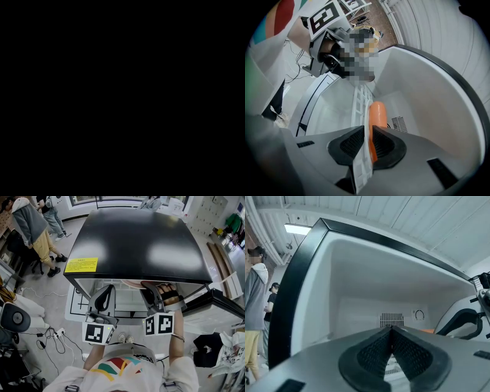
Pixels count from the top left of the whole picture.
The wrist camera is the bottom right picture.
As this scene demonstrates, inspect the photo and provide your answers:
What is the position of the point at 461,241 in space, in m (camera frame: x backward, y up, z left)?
(-1.271, 1.243, -2.202)

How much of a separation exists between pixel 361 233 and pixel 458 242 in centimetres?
274.0

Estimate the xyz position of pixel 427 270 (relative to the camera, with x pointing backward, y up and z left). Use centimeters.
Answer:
(-12.7, 3.8, -9.7)

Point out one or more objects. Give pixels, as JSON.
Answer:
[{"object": "vent", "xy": [391, 319]}]

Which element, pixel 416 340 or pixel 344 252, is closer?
pixel 416 340

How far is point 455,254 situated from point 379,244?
310.8 cm

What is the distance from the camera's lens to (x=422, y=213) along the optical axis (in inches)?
41.03

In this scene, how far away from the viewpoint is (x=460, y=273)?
0.15 meters

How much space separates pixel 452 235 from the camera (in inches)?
48.72

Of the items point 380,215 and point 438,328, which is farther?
point 380,215

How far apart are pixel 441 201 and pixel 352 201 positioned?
1484 millimetres

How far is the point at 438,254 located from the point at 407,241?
961 millimetres

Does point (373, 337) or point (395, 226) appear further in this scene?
point (395, 226)

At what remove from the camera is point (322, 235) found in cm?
8.9

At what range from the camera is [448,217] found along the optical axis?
0.93m

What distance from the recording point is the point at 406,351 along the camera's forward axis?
0.08 meters

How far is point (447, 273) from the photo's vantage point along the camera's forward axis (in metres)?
0.13

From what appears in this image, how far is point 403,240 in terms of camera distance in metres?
1.51
